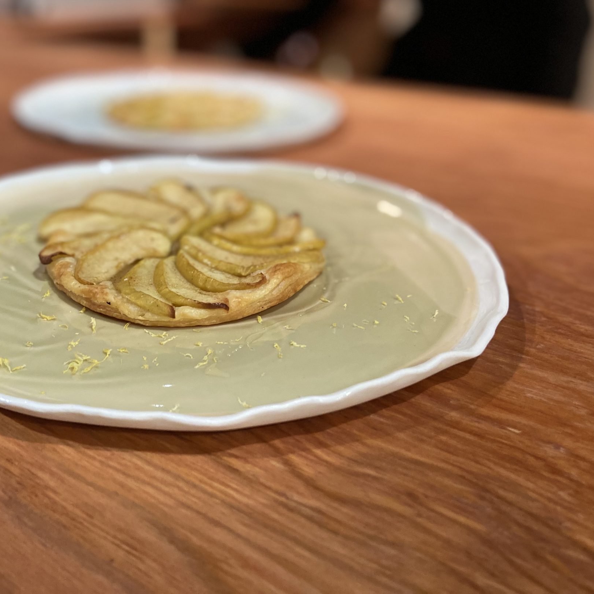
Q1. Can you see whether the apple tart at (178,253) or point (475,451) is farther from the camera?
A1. the apple tart at (178,253)

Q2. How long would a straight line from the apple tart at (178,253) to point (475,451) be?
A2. 15.9 centimeters

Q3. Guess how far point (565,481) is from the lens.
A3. 33.4 centimeters

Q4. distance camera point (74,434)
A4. 35.0 centimeters

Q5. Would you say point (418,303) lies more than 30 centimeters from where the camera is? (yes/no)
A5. yes

